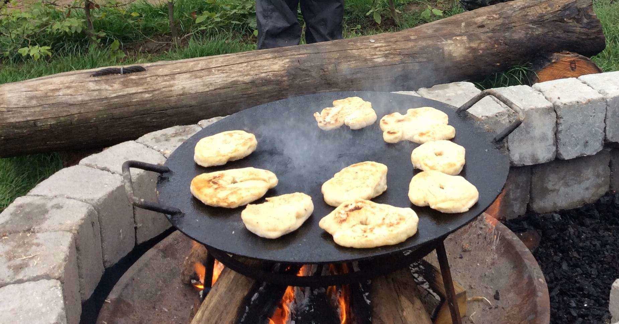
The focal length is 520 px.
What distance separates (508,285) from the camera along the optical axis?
8.59ft

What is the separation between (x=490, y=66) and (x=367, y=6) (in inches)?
102

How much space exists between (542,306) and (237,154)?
149 cm

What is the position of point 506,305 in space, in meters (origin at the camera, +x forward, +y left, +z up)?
(2.54, -0.96, -0.70)

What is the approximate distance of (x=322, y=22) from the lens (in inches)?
193

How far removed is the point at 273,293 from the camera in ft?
7.26

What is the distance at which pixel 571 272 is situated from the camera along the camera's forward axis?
3.17 m

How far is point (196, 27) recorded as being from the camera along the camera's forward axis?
5961 millimetres

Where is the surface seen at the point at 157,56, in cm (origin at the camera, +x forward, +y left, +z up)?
(552, 161, 112)

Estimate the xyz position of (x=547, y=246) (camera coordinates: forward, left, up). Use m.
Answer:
(3.41, -1.56, -0.55)

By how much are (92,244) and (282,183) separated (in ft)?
3.89

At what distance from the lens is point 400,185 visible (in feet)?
6.63

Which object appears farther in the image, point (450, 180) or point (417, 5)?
point (417, 5)

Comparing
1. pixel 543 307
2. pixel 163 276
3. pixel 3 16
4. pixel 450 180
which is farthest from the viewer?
pixel 3 16

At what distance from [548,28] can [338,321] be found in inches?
123

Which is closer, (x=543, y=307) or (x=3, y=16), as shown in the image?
(x=543, y=307)

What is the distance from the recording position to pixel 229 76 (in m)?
3.66

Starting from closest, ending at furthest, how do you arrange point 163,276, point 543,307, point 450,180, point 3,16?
point 450,180 → point 543,307 → point 163,276 → point 3,16

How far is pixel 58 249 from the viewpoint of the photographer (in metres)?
2.33

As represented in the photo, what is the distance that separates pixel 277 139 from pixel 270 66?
56.3 inches

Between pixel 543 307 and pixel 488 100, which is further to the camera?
pixel 488 100

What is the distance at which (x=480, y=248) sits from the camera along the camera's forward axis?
2.88 meters

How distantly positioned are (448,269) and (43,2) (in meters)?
5.42
